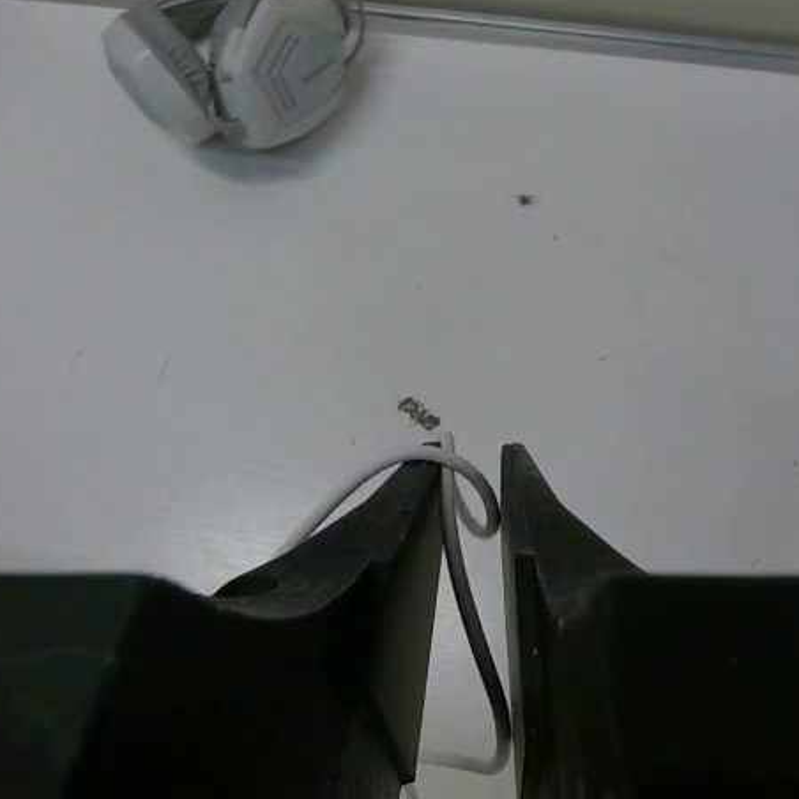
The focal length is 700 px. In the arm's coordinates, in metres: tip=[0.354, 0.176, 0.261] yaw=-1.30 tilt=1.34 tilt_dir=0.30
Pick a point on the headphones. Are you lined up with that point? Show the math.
Headphones: at (280, 16)
Where the gripper would land if it went straight down: (543, 611)
Offset right in the image ≈ -0.157 m
Offset up in the image ≈ 0.359 m
Image right, in the arm's axes = (cos(yaw), sin(yaw)) = (cos(-1.30), sin(-1.30)) = (0.267, -0.964)
Image up, in the arm's axes = (-sin(yaw), cos(yaw)) = (0.964, 0.267)
Move = offset right × image right + offset up × image up = -0.157 × (0.267, -0.964) + 0.359 × (0.964, 0.267) = (0.304, 0.247) m
Target = tip + move = (0.354, 0.176) + (0.304, 0.247) = (0.658, 0.423) m
Distance to move = √(0.304² + 0.247²) = 0.392 m
Lined up (within 0.02 m)? 0.392 ≥ 0.02, so no
